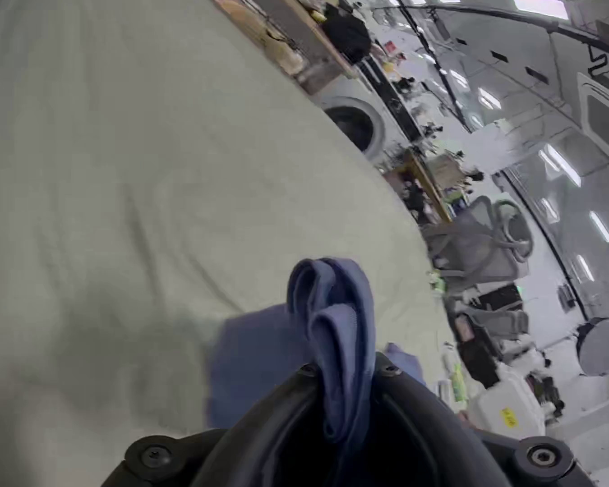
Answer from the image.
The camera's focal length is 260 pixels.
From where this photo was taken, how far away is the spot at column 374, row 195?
92.9 cm

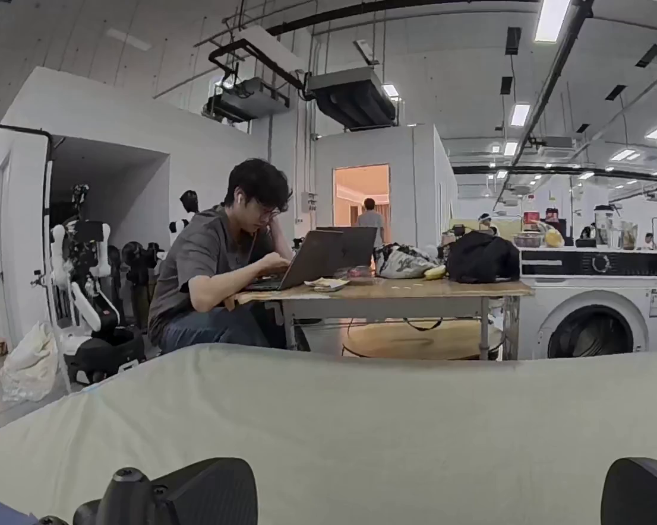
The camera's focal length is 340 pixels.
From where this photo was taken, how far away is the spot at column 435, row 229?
571.2 cm

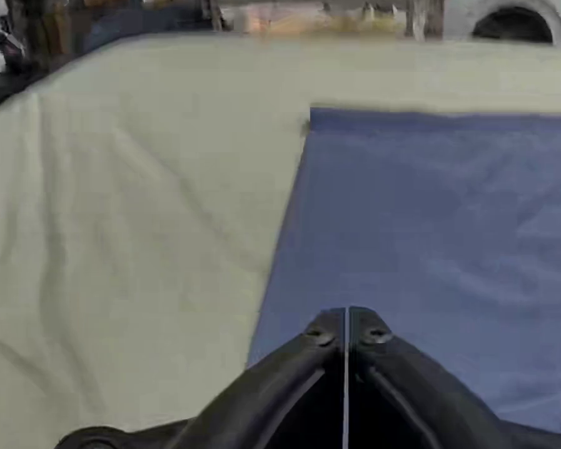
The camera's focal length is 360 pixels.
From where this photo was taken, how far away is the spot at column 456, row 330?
20.4 cm

